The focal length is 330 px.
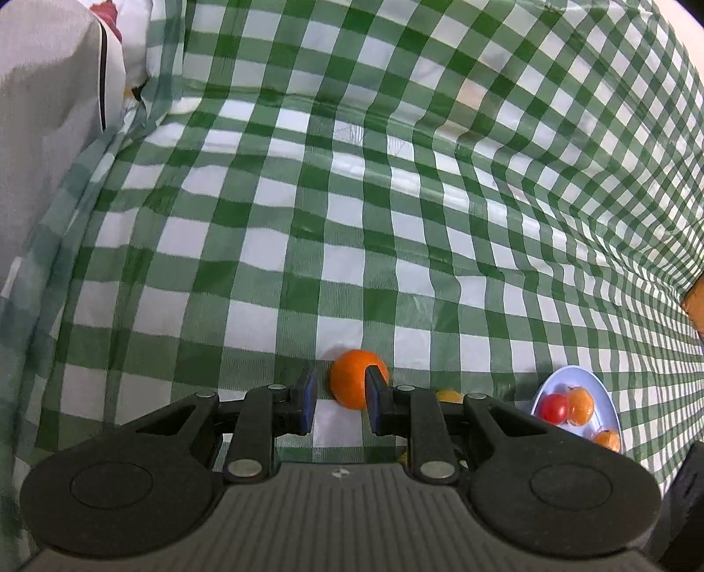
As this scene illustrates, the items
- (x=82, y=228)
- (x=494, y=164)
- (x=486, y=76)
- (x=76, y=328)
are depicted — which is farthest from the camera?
(x=494, y=164)

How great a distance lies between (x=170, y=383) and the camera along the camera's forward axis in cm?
16.5

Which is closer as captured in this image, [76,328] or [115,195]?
[76,328]

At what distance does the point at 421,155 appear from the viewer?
35.2 cm

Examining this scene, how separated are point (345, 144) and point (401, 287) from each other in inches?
6.61

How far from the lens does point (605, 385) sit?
305 millimetres

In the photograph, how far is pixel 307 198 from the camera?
26.4cm

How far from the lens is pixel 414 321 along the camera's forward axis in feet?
0.816

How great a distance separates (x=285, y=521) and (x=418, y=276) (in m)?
0.239

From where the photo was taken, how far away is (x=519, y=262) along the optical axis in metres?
0.332

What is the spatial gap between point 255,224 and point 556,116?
15.82 inches

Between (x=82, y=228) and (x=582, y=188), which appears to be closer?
(x=82, y=228)

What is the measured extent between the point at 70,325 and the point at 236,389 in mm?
121

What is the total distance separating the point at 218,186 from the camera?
238 millimetres

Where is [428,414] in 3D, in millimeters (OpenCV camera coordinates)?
(23, 34, 83)

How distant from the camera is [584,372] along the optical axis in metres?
0.265

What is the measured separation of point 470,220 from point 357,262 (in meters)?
0.158

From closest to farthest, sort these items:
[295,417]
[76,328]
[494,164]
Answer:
[295,417]
[76,328]
[494,164]

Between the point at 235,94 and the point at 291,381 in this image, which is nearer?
the point at 291,381

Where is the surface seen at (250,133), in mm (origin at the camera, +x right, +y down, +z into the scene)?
(-90, -152, 279)

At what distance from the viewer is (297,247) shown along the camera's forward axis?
0.238 meters

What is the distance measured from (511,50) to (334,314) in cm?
34.8

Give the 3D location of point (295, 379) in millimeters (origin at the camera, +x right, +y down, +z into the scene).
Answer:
(-31, 55, 198)
